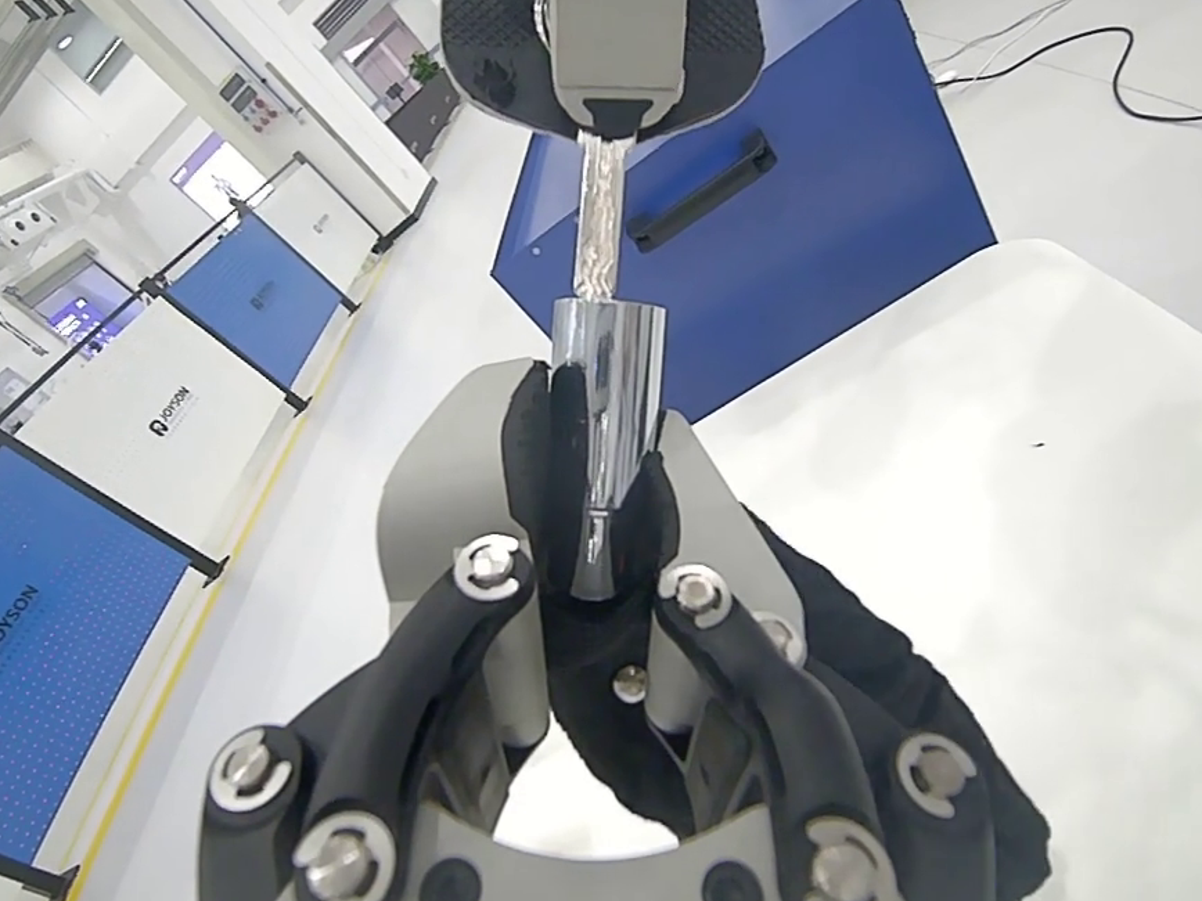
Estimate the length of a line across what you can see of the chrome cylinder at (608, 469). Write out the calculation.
Actual span ≈ 4.9 cm
Edges: (608, 301), (608, 597)
Span in pixels = 597 − 301 = 296 px
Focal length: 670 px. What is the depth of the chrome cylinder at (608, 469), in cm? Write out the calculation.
Distance = focal length × actual span / span in pixels = 670 × 4.9 / 296 = 11.1 cm
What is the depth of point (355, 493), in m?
2.800
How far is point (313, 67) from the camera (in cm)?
538.4
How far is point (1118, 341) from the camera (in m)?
0.417
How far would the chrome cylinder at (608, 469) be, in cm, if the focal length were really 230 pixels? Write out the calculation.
Distance = focal length × actual span / span in pixels = 230 × 4.9 / 296 = 3.8 cm
